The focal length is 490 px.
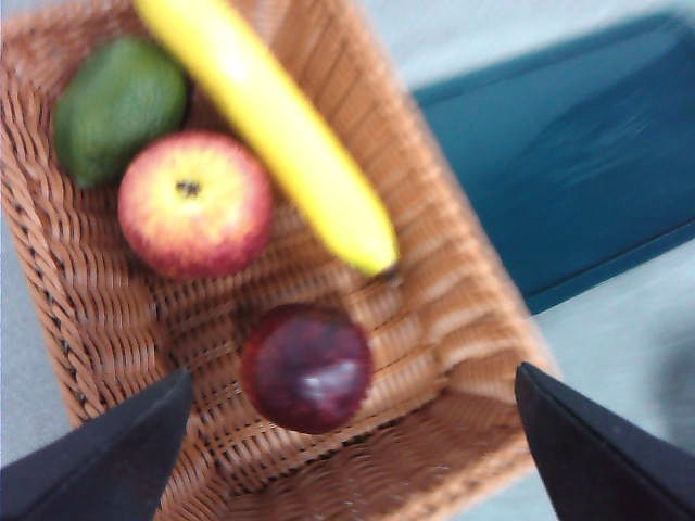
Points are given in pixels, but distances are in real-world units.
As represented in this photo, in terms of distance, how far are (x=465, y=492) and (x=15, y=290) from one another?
0.837ft

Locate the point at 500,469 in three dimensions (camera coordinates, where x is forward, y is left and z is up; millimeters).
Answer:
(212, -62, -89)

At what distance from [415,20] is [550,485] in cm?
33.3

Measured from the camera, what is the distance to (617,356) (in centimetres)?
30.4

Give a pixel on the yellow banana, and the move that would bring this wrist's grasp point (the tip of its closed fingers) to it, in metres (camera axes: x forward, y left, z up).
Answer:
(273, 130), offset (0.135, 0.044, 0.098)

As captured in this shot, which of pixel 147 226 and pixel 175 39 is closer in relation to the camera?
pixel 147 226

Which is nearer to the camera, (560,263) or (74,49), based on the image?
(74,49)

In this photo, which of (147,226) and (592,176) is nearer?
(147,226)

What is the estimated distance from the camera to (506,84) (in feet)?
1.14

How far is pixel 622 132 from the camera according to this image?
347 millimetres

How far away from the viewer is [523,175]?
1.072ft

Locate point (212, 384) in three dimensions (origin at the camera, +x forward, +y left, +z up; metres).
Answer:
(0.261, 0.076, -0.065)

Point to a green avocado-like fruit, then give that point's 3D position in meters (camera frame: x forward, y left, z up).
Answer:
[117,103], at (0.241, 0.116, 0.077)

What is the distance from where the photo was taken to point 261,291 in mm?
280

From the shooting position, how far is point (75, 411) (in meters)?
0.20

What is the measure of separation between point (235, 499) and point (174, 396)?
0.16 m

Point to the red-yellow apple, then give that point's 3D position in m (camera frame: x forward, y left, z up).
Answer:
(197, 202), at (0.218, 0.070, 0.026)

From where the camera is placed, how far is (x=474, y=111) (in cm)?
33.7

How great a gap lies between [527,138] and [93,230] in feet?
0.89

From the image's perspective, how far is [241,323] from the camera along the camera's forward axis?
0.896ft
